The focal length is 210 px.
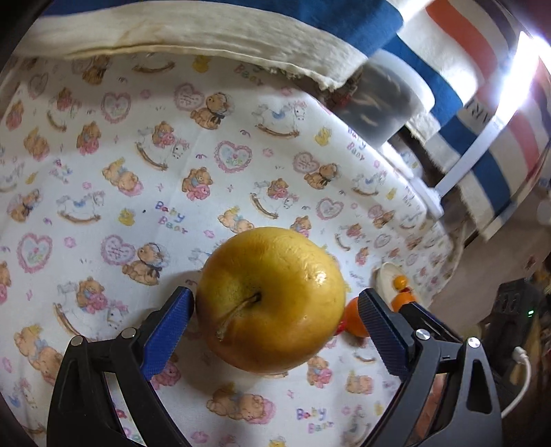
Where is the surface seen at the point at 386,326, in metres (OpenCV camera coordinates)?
(0.049, 0.042, 0.075)

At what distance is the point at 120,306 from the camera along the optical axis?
0.103 meters

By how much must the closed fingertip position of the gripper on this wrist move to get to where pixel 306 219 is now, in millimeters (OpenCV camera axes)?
(40, -47, 125)

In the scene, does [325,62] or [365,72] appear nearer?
[325,62]

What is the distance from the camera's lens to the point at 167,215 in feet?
0.565

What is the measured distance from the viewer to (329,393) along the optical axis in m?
0.140

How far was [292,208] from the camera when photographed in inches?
9.58

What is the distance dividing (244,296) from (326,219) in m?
0.189

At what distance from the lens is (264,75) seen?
0.143 meters

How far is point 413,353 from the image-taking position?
5.6 centimetres

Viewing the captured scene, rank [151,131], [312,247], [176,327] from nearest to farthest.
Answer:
[176,327], [312,247], [151,131]

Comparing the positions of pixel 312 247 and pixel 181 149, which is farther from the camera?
pixel 181 149

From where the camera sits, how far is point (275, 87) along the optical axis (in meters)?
0.151

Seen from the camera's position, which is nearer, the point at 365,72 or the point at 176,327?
the point at 176,327

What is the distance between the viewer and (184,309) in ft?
0.323

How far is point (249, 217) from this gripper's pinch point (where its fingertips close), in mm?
111

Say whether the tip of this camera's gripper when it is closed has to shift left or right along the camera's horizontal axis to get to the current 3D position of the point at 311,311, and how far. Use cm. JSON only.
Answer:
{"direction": "right", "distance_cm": 1.8}

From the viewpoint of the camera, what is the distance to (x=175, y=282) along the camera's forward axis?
140 mm

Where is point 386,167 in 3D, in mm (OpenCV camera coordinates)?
(137, -76, 224)

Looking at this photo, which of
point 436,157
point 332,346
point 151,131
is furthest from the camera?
point 436,157

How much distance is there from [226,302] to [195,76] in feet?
0.567

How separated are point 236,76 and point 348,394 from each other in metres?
0.302

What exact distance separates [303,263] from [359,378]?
0.171 metres

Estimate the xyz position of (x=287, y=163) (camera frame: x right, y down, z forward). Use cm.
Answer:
(1.3, -6.7, 20.5)

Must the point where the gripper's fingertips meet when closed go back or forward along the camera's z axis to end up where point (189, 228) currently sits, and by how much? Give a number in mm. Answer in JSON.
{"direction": "forward", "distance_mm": 50}

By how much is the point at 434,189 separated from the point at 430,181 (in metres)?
0.048

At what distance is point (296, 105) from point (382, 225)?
8.52 inches
